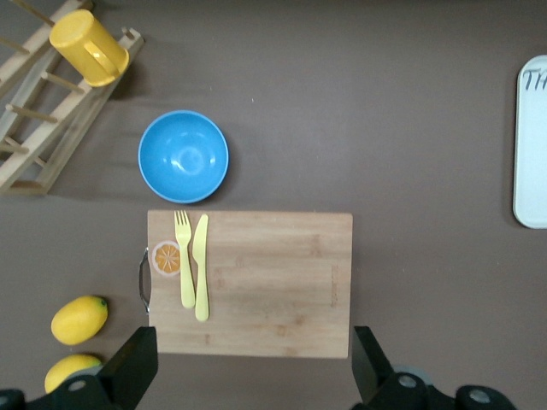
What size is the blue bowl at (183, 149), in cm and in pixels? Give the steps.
Physical size ~ 13.5 cm
Edges: (183, 111), (183, 202)
Size in the image = 202 - 111 = 91 px
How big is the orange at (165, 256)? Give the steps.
Physical size ~ 5.6 cm
Edges: (165, 241), (165, 275)
Size in the image = 275 - 241 = 34 px
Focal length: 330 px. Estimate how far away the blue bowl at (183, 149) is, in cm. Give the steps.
Depth = focal length * physical size / size in the image = 330 * 13.5 / 91 = 49.0 cm
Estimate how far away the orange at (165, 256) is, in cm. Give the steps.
Depth = focal length * physical size / size in the image = 330 * 5.6 / 34 = 54.4 cm
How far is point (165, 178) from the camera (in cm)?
51.4
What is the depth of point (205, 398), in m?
0.562
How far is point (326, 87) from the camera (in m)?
0.527
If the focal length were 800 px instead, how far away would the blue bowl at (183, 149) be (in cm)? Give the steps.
Depth = focal length * physical size / size in the image = 800 * 13.5 / 91 = 118.7 cm
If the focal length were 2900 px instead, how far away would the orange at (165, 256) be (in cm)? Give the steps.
Depth = focal length * physical size / size in the image = 2900 * 5.6 / 34 = 477.6 cm
